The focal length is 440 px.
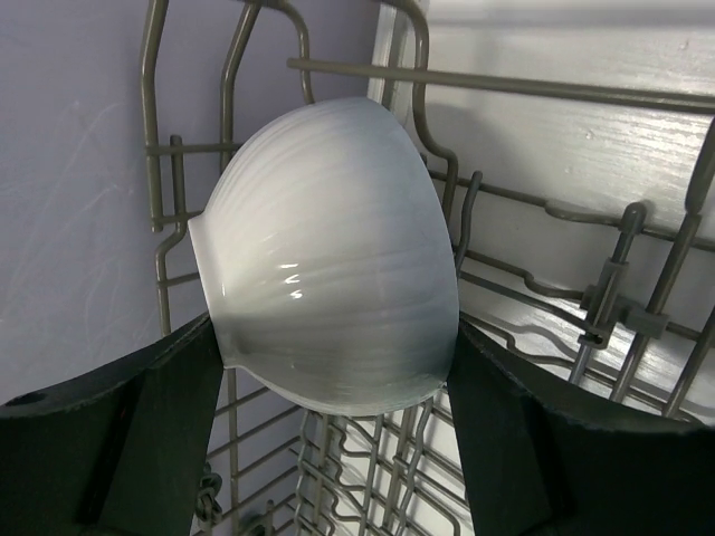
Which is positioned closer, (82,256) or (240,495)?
(82,256)

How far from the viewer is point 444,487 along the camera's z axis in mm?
232

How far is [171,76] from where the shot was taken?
16.8cm

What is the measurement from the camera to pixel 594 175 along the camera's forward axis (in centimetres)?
15.0

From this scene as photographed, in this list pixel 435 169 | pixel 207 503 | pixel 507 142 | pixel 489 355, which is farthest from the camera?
pixel 207 503

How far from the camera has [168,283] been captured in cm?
20.3

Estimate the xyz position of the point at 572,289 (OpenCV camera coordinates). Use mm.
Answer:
(81, 7, 162)

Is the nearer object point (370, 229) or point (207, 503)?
point (370, 229)

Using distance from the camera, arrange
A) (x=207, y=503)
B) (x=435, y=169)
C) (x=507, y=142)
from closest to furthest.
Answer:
(x=507, y=142), (x=435, y=169), (x=207, y=503)

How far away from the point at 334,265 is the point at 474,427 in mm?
55

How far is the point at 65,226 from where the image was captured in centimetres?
16.5

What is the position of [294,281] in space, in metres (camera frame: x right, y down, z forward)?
(-0.016, 0.003, 0.113)

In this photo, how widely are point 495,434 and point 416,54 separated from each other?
0.150 m

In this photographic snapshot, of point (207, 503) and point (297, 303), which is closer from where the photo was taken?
point (297, 303)

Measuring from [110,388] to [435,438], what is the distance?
0.184m

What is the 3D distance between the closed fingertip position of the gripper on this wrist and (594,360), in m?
0.098

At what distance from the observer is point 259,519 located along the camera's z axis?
0.331m

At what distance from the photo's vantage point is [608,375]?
0.530 ft

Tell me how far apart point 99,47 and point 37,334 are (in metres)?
0.113

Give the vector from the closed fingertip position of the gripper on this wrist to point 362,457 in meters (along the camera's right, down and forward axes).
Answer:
(0.010, 0.099, 0.123)

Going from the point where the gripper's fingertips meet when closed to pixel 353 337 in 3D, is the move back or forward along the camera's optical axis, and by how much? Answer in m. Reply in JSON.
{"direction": "back", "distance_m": 0.035}

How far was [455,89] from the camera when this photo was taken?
0.176 meters

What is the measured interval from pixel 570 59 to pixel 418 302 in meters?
0.102

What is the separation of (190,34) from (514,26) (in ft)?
0.398

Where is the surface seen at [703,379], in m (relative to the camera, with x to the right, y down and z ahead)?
(0.114, 0.036, 0.142)

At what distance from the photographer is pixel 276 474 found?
320 mm

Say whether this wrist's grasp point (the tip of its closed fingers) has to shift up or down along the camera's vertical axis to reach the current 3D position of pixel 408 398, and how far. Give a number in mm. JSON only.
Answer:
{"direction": "down", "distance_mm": 20}
